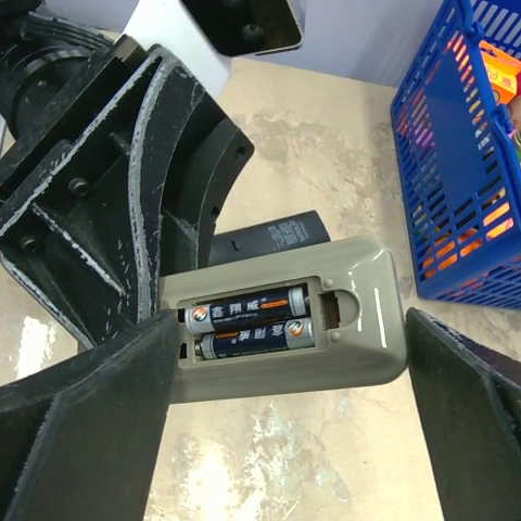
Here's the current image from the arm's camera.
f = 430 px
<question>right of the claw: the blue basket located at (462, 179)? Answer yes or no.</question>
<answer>yes</answer>
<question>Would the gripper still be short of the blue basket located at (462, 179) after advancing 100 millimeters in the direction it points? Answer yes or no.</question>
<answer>yes</answer>
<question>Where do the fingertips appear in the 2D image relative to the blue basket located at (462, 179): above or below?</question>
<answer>below</answer>
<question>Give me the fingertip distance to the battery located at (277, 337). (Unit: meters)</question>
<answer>~0.012 meters</answer>
